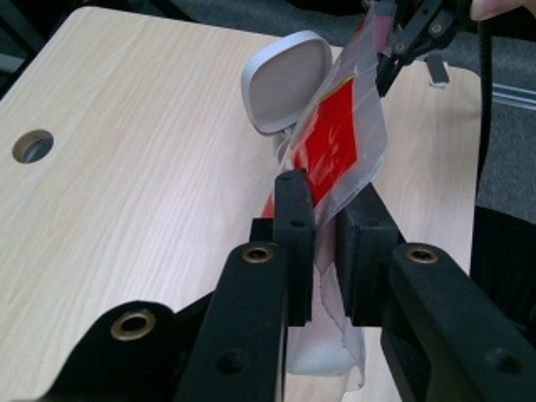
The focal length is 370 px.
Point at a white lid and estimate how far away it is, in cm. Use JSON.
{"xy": [285, 71], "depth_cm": 26.6}
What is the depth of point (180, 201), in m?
0.40
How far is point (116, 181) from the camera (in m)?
0.41
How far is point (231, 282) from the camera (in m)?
0.07
